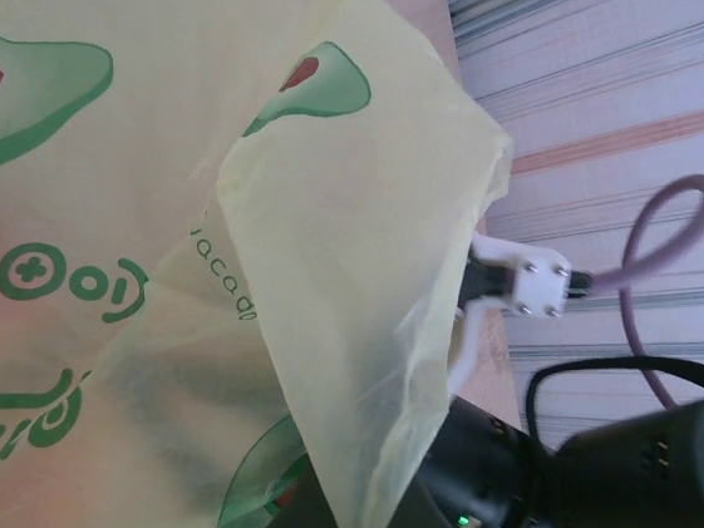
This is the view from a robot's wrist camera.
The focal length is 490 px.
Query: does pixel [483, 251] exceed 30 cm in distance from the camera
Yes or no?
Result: no
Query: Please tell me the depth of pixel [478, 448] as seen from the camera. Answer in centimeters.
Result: Looks like 18 cm.
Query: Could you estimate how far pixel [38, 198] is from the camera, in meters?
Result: Close to 0.26 m.
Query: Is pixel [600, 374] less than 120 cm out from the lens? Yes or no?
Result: yes
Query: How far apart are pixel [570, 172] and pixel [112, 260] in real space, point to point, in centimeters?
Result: I get 64 cm.
